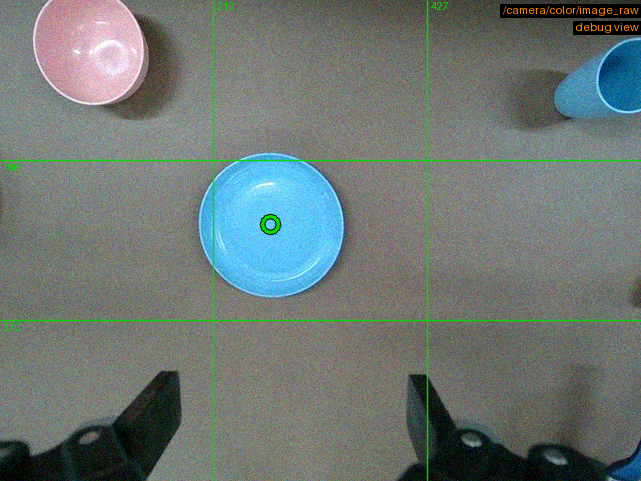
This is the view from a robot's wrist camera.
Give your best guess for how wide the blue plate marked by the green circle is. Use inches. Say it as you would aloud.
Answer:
Eight inches
